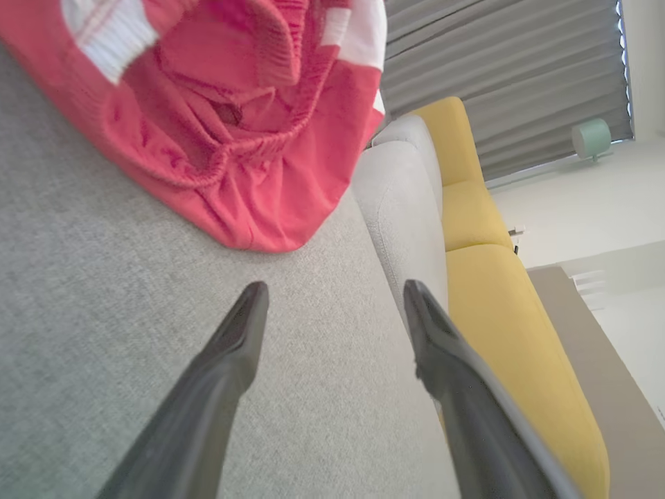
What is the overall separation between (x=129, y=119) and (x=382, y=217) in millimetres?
591

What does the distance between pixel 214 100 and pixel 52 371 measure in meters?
0.124

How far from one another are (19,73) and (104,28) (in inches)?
2.27

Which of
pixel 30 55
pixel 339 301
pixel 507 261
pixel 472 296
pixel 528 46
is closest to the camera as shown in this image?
pixel 30 55

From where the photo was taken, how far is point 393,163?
3.595 ft

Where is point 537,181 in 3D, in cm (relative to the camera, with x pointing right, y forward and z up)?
(183.5, 301.1, 61.1)

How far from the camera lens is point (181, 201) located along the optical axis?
0.151 metres

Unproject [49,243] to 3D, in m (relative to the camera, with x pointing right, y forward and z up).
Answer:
(-0.097, 0.113, 0.002)

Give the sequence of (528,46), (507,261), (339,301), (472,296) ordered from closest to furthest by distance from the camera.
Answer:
(339,301)
(472,296)
(507,261)
(528,46)

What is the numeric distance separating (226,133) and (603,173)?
3347 mm

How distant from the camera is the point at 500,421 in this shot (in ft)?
0.197

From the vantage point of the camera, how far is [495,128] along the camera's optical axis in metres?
3.358

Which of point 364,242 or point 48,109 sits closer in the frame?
point 48,109

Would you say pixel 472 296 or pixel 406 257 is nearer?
pixel 406 257

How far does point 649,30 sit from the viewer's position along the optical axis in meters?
2.713

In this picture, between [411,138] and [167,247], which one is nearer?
[167,247]

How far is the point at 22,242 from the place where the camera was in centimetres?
10.7

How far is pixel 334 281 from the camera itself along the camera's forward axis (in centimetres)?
29.0

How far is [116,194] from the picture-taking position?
0.450 ft

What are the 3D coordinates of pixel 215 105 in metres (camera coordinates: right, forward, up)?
(-0.056, 0.162, 0.068)

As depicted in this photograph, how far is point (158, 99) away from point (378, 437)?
293 mm

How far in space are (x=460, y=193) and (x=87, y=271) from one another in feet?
8.523

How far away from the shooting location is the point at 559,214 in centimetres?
231.3
